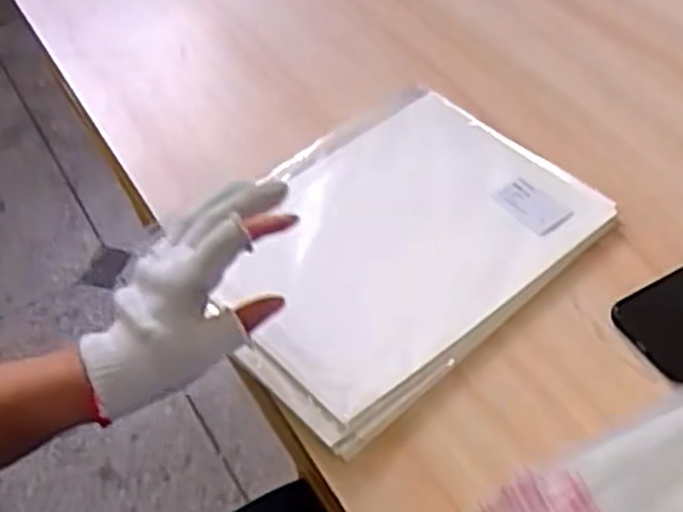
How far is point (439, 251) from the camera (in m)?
0.642
